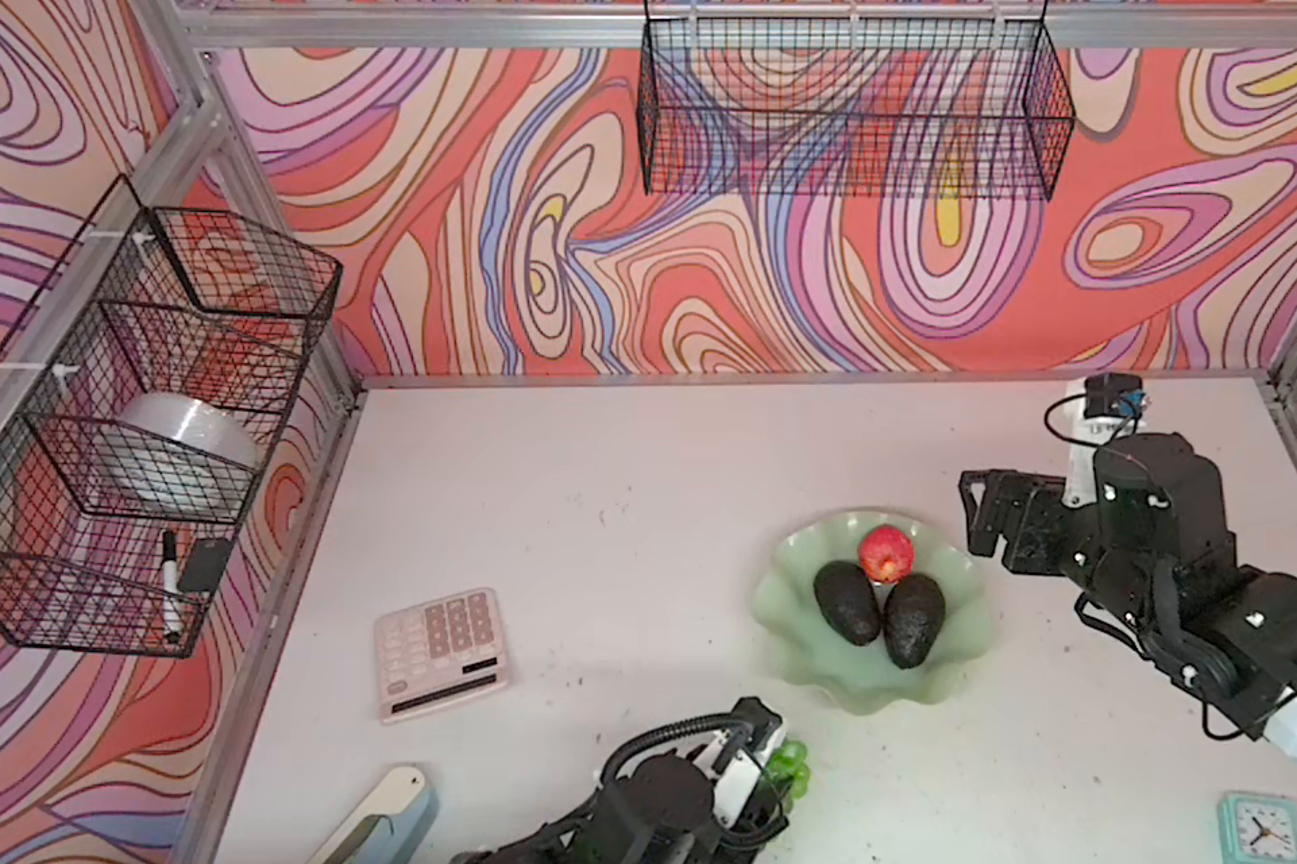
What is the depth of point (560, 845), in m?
0.659
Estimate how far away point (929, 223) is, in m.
1.121
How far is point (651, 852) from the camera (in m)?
0.620
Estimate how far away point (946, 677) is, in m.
0.957
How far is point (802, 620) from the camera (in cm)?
100.6
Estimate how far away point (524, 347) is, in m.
1.238
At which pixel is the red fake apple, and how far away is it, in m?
(887, 555), 0.983 m
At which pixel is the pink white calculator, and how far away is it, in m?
(459, 651), 0.969 m
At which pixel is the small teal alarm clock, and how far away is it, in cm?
(1262, 833), 85.7 cm
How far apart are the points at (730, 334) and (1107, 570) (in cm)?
70.0
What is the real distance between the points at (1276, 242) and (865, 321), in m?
0.481
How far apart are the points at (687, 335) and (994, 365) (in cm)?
39.6
